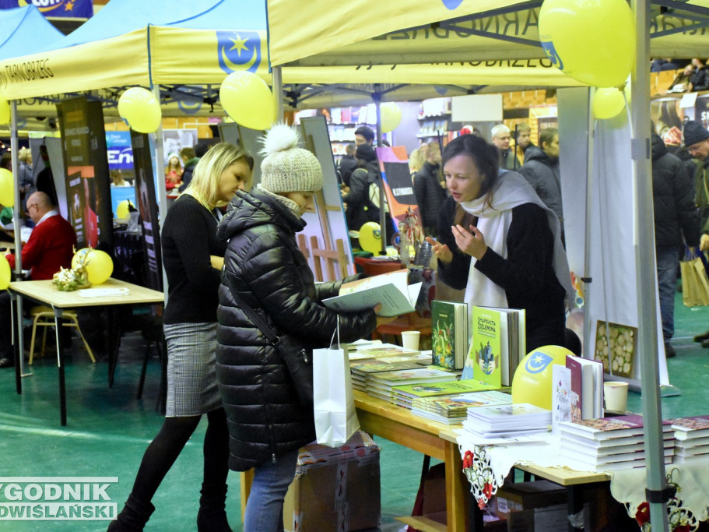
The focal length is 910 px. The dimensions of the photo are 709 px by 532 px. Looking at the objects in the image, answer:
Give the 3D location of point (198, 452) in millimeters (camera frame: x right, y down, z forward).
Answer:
(-868, 1036, 5062)

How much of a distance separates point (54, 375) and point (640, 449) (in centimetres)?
586

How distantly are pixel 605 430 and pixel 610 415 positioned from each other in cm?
41

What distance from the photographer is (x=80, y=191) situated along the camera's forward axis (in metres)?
7.79

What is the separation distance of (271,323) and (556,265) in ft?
4.79

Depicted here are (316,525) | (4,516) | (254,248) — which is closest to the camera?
(254,248)

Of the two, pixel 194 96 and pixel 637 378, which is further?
pixel 194 96

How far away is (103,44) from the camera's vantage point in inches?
212

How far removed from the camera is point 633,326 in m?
5.79

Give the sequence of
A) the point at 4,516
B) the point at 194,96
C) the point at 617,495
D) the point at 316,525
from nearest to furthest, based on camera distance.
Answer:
the point at 617,495 → the point at 316,525 → the point at 4,516 → the point at 194,96

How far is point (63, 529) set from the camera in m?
3.91

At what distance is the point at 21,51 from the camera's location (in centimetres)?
855

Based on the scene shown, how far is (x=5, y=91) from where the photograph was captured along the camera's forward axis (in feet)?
22.3

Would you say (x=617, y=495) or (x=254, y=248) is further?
(x=254, y=248)

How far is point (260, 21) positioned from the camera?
5367 millimetres

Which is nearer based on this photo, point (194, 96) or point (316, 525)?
point (316, 525)

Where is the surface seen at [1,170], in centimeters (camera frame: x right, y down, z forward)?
(-280, -76, 726)

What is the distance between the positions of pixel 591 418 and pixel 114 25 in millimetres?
4939

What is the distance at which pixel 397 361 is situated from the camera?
345cm

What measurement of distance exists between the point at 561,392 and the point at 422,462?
95.9 inches

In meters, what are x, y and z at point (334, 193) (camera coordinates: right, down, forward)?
(-0.13, -0.46, 5.79)

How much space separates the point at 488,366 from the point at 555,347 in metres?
0.38

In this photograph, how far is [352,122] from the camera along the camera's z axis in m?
15.6
